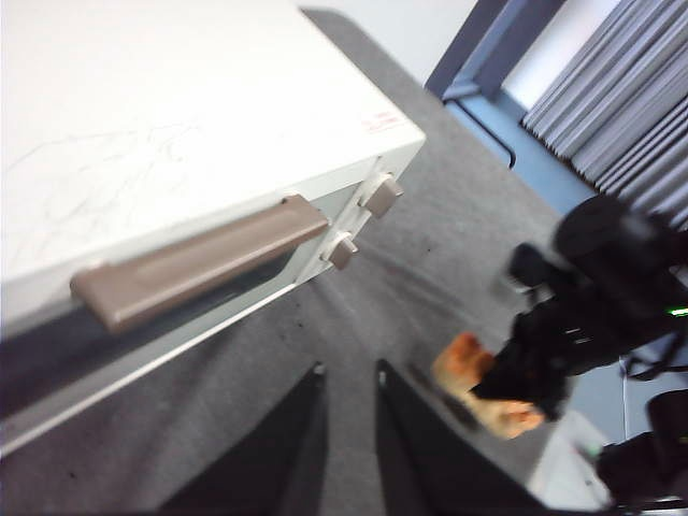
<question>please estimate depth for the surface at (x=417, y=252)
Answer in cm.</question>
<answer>63.8</answer>
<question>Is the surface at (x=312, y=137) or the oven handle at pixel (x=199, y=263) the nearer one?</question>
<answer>oven handle at pixel (x=199, y=263)</answer>
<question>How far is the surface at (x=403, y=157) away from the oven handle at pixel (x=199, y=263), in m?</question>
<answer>0.210</answer>
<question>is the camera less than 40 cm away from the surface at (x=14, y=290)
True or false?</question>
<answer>true</answer>
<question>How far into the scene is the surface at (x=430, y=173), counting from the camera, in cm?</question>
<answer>78.3</answer>
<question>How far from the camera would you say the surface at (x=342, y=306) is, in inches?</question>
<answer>20.3</answer>
